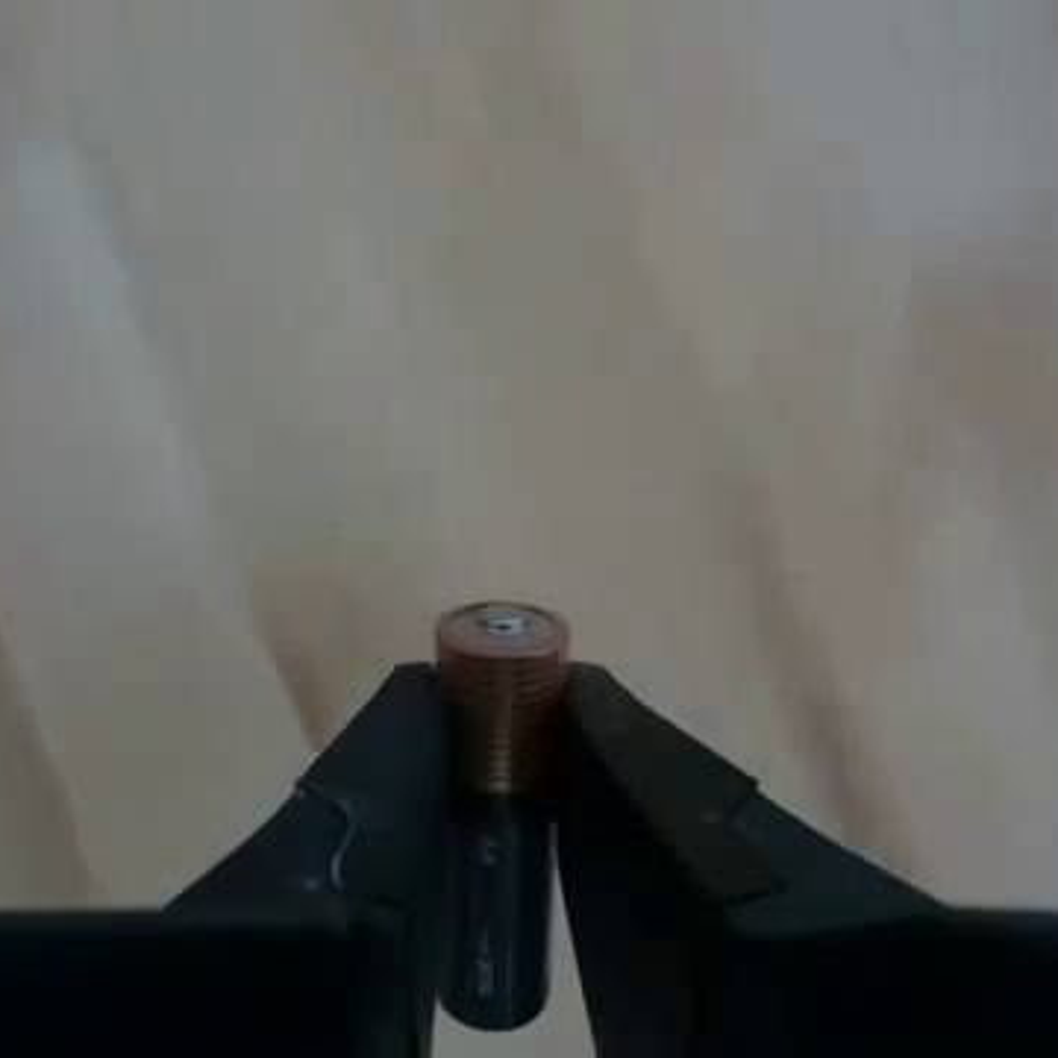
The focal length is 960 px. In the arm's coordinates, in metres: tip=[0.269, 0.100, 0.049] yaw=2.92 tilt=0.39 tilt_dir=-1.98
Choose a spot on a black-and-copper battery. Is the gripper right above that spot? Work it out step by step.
Black-and-copper battery: at (501, 642)
Going straight down, the gripper lands at: (493, 695)
Error right in the image ≈ -0.002 m
Error up in the image ≈ 0.007 m
Image right, in the arm's axes = (cos(yaw), sin(yaw)) = (cos(2.92), sin(2.92)) = (-0.976, 0.220)
Image up, in the arm's axes = (-sin(yaw), cos(yaw)) = (-0.220, -0.976)
Move = error right · image right + error up · image up = -0.002 · (-0.976, 0.220) + 0.007 · (-0.220, -0.976) = (0.000, -0.007) m
Target = tip + move = (0.269, 0.100) + (0.000, -0.007) = (0.269, 0.093) m
Length of the move = √(0.000² + (-0.007)²) = 0.007 m
Lined up (within 0.02 m)? 0.007 < 0.02, so yes
